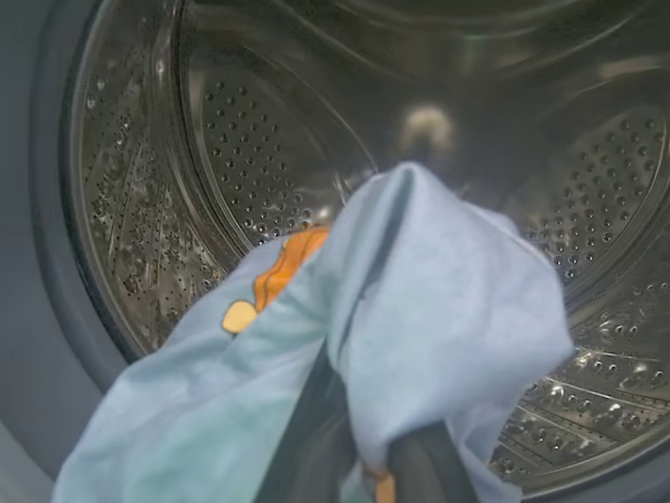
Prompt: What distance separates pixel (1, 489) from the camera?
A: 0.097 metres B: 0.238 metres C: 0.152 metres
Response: C: 0.152 metres

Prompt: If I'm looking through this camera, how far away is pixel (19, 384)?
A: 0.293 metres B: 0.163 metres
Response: B: 0.163 metres

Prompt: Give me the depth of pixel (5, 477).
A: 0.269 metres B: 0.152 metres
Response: B: 0.152 metres

